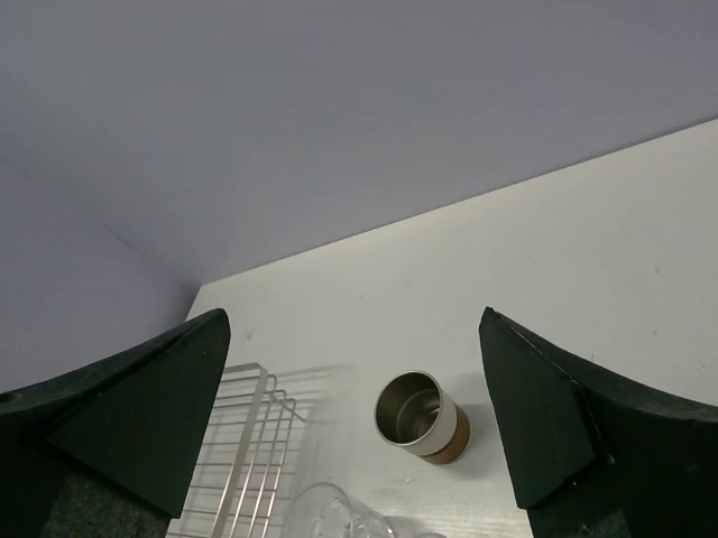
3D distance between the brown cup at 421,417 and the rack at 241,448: 8.1 inches
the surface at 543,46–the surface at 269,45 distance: 13.1 inches
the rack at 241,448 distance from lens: 19.5 inches
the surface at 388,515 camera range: 18.5 inches
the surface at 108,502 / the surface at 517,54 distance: 22.5 inches
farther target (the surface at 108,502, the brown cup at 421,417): The brown cup at 421,417
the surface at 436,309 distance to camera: 23.7 inches
